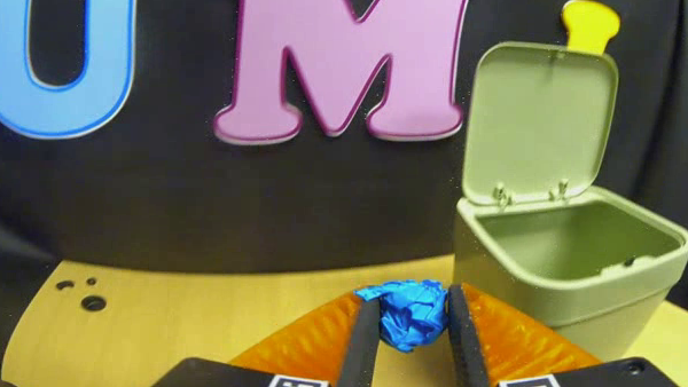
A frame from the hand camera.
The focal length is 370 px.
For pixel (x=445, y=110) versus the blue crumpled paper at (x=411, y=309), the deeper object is pixel (x=445, y=110).
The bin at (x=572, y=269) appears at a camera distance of 43 centimetres.
